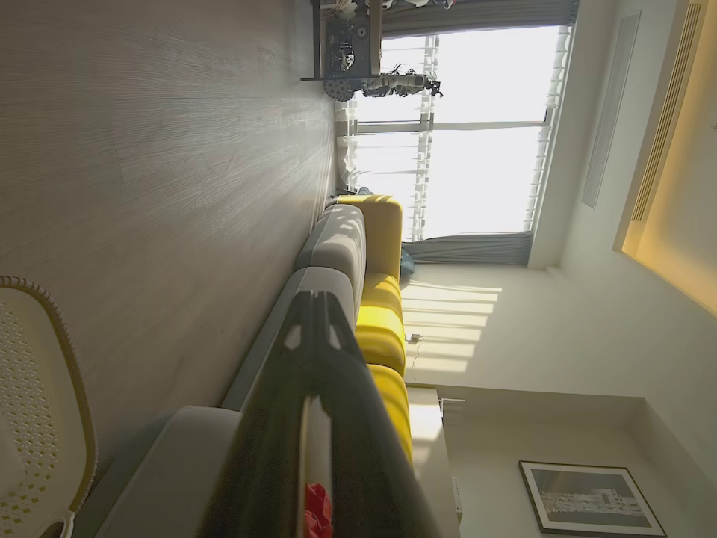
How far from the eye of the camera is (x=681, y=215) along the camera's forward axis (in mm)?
2965

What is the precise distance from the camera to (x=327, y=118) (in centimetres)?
323.3

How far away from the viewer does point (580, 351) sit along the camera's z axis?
3.076 meters

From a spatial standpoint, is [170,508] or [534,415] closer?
[170,508]

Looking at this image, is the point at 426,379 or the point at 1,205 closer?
the point at 1,205

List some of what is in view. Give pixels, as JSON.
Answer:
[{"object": "bright window", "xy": [485, 135]}]

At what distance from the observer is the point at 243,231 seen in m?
1.291

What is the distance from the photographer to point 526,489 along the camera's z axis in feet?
7.386

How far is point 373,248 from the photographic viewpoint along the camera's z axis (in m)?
3.203

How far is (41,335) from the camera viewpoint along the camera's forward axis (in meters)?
0.368

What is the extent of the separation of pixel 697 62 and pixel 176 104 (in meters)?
3.658

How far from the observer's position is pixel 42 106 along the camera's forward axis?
477 millimetres

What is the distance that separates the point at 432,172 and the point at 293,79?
7.947ft

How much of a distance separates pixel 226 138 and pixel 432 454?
187.8cm

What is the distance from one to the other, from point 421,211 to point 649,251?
6.861 ft

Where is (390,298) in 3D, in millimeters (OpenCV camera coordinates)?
(243, 227, 2869)

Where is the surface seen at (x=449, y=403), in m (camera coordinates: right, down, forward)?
(0.615, 0.918, 2.566)

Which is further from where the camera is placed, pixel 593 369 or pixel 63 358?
pixel 593 369
